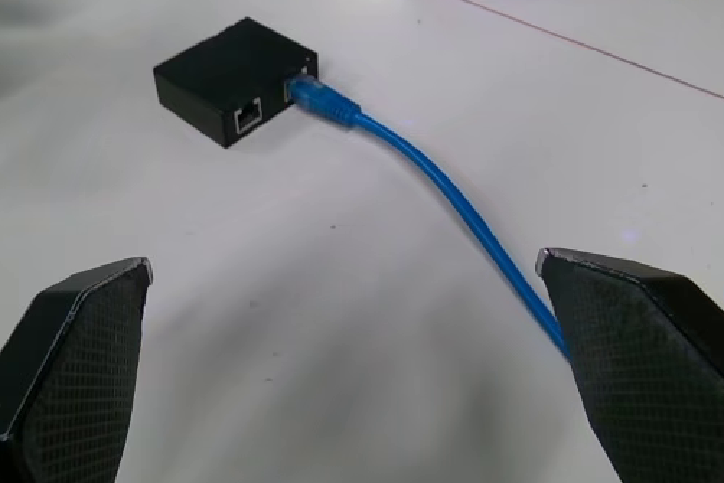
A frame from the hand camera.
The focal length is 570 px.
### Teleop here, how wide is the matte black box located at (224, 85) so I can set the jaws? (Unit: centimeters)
About 5.8 centimeters across.

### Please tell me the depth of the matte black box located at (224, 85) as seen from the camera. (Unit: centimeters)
Close to 22.6 centimeters.

